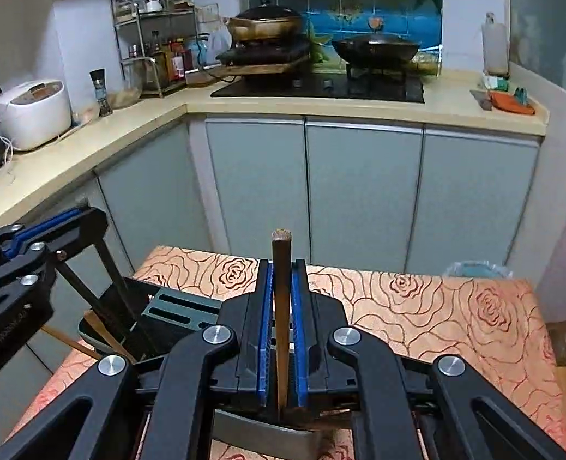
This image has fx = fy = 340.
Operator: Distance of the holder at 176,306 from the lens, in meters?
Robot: About 0.264 m from the camera.
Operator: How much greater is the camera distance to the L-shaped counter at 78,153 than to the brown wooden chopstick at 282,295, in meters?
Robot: Around 0.649 m, I think.
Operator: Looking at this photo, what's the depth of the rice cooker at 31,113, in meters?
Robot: Somewhere near 0.782 m.
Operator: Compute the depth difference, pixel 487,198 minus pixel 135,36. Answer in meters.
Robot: Around -0.225 m, I think.
